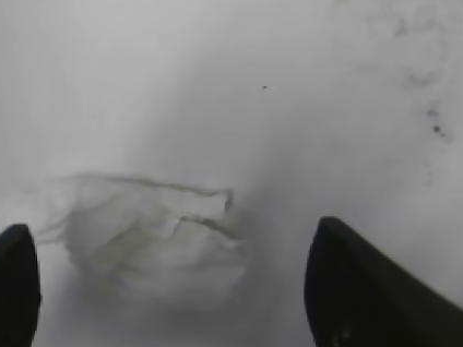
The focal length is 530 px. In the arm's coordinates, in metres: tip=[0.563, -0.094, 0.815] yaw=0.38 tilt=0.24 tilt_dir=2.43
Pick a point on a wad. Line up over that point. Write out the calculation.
Wad: pixel (144, 243)
Spot straight below the gripper: (183, 224)
Error right in the picture ~ -0.012 m
Error up in the picture ~ -0.007 m
Picture right, in the arm's axes = (cos(yaw), sin(yaw)) = (cos(0.38), sin(0.38)) = (0.929, 0.371)
Picture up, in the arm's axes = (-sin(yaw), cos(yaw)) = (-0.371, 0.929)
Move = error right * picture right + error up * picture up = -0.012 * (0.929, 0.371) + (-0.007) * (-0.371, 0.929) = (-0.009, -0.011) m
Goal = tip + move = (0.563, -0.094) + (-0.009, -0.011) = (0.554, -0.105) m
Length of the move = sqrt((-0.009)**2 + (-0.011)**2) = 0.014 m
Already lined up (within 0.02 m)? 0.014 < 0.02, so yes
